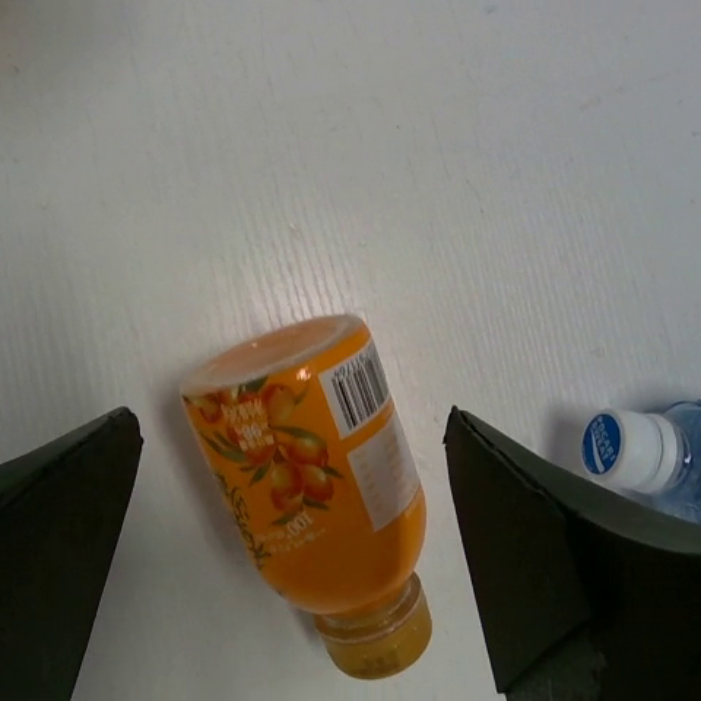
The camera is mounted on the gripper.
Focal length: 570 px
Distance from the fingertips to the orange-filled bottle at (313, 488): 0.02 m.
